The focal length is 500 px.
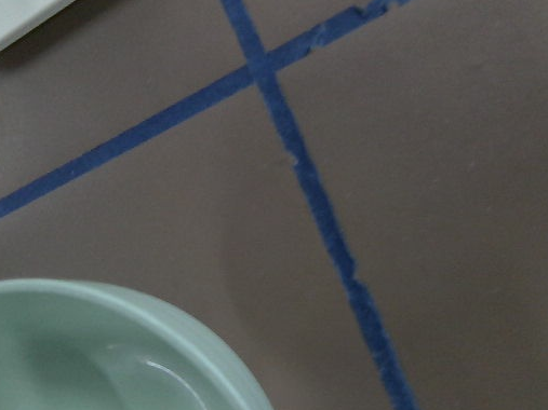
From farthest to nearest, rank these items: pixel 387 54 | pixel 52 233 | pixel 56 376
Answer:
pixel 52 233, pixel 387 54, pixel 56 376

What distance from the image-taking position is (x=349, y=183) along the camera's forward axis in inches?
8.58

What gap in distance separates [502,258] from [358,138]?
0.245 ft

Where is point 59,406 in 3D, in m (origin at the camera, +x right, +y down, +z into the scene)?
(-0.085, 0.080, 0.192)

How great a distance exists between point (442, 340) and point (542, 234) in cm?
5.6

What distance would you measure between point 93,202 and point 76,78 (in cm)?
6.6

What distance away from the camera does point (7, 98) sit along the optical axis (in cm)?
27.1

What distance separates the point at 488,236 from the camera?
0.202 m

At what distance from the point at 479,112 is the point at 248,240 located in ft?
0.362

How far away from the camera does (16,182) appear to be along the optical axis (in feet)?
0.882

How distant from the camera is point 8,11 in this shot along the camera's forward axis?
0.880 feet

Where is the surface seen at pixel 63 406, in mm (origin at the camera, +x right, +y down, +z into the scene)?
(-84, 80, 192)

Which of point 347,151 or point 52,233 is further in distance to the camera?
point 52,233

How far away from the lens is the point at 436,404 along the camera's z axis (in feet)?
0.679

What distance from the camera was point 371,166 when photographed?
0.707 ft

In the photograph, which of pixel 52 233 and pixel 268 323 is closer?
pixel 268 323

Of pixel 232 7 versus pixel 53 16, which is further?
pixel 53 16

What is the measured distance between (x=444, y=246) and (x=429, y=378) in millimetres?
55

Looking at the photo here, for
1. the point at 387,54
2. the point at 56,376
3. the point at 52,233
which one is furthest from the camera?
the point at 52,233

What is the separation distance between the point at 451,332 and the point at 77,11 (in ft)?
0.780

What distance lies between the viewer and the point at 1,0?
10.61 inches

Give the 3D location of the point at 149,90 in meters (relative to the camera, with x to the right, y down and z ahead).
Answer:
(-0.061, -0.057, 0.246)

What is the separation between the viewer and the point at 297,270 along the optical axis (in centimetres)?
22.4
